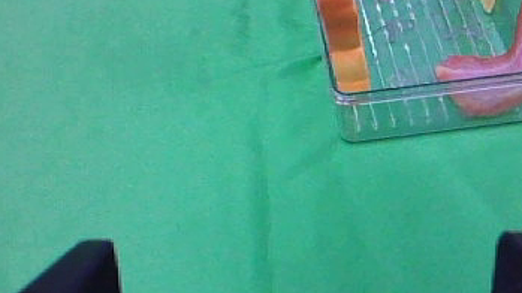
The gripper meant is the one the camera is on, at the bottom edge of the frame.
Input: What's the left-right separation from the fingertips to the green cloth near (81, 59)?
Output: left: 144 millimetres
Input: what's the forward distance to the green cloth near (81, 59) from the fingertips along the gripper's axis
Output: ~378 millimetres
